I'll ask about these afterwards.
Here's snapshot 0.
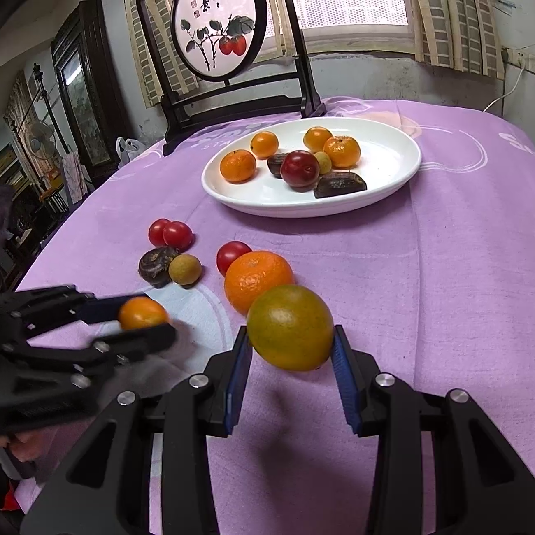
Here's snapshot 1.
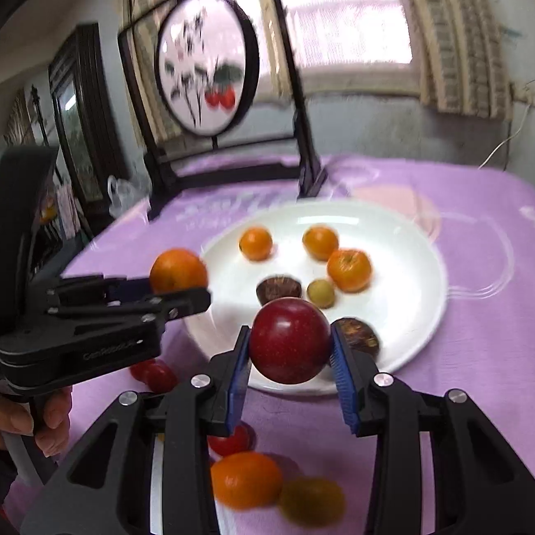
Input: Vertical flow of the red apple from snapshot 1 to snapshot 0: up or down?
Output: up
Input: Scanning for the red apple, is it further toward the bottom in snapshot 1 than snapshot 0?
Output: yes
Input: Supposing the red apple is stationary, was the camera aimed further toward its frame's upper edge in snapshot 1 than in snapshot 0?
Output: yes
